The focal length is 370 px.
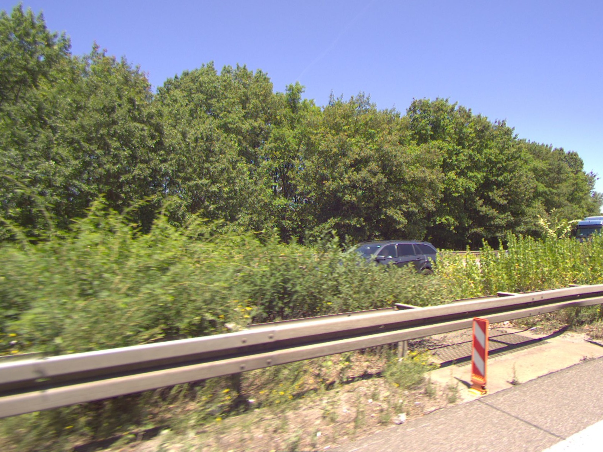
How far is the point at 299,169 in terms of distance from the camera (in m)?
40.9

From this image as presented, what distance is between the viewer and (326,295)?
4.21m

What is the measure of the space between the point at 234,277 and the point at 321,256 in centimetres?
123

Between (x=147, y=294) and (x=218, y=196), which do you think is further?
(x=218, y=196)

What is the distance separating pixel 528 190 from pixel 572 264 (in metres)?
50.3

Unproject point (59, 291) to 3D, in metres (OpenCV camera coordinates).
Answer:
(-2.04, 0.53, 3.17)

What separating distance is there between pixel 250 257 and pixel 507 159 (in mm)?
54141

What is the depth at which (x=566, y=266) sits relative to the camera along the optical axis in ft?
21.4

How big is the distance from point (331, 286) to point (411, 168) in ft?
128

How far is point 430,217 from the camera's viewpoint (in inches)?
2034

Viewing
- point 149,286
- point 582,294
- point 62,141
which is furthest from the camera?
point 62,141

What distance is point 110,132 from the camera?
84.7 ft

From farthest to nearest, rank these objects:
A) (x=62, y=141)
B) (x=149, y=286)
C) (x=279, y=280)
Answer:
(x=62, y=141) > (x=279, y=280) > (x=149, y=286)

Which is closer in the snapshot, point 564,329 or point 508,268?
point 564,329

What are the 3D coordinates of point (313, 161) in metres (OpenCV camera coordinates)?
(1.33, -6.73, 40.32)

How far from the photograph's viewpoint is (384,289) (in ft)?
14.4

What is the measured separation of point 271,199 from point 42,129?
2470 centimetres

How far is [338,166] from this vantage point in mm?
38299

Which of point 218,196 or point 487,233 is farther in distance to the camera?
point 487,233

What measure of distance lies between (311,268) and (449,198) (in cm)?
5412

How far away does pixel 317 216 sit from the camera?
42385 millimetres

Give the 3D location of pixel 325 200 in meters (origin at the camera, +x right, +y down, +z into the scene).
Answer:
(2.66, -2.74, 41.95)

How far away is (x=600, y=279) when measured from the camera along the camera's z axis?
6.06m
